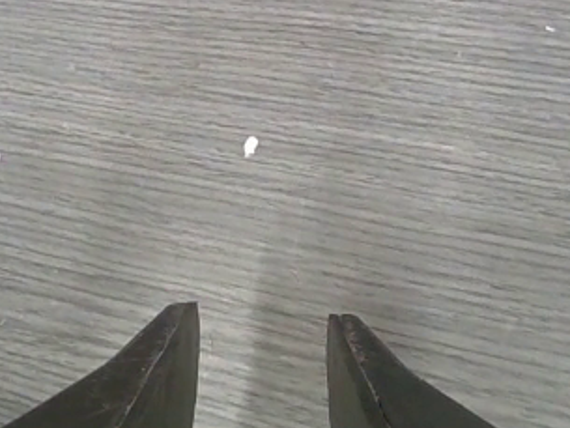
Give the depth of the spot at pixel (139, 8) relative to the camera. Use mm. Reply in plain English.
That's 213mm.

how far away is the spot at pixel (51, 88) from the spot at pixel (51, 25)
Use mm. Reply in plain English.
About 19mm, straight-line.

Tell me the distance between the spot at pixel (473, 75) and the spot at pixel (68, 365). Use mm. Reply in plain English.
My estimate is 137mm.

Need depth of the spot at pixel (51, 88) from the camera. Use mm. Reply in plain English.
Approximately 218mm.

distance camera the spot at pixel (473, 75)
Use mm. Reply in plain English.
I'd estimate 188mm.

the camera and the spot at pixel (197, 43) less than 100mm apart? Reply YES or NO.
NO

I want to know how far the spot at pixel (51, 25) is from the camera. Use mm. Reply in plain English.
220mm or so.

